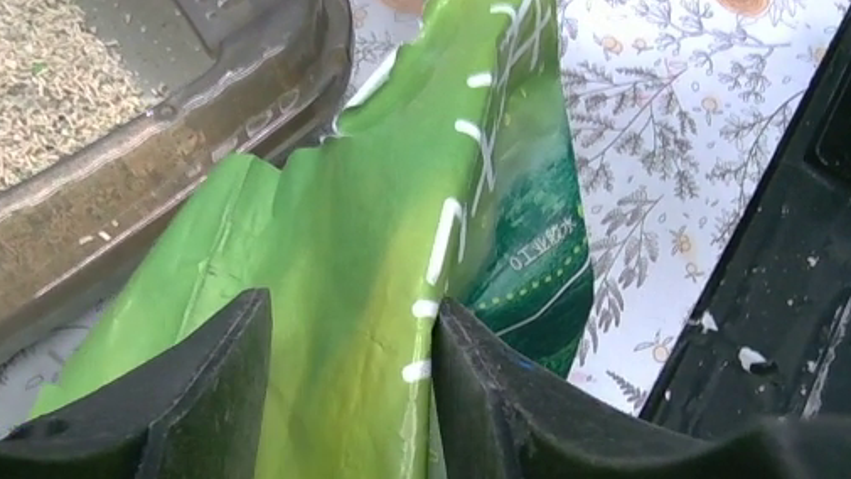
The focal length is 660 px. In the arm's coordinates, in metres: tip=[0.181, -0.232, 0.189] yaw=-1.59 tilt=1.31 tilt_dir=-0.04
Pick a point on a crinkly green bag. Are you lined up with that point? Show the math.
Crinkly green bag: at (442, 193)
Spot straight below the gripper: (349, 308)
Offset right in the image: about 0.018 m
Offset up in the image: about 0.020 m
Image right, in the arm's axes = (cos(yaw), sin(yaw)) = (cos(-1.59), sin(-1.59)) = (-0.019, -1.000)
Image up, in the arm's axes = (-sin(yaw), cos(yaw)) = (1.000, -0.019)
Move = offset right * image right + offset up * image up = 0.018 * (-0.019, -1.000) + 0.020 * (1.000, -0.019) = (0.020, -0.018) m
Goal = tip + move = (0.181, -0.232) + (0.020, -0.018) = (0.201, -0.250) m
Distance to move = sqrt(0.020^2 + (-0.018)^2) = 0.027 m
Lined up (within 0.02 m)? 0.027 >= 0.02, so no
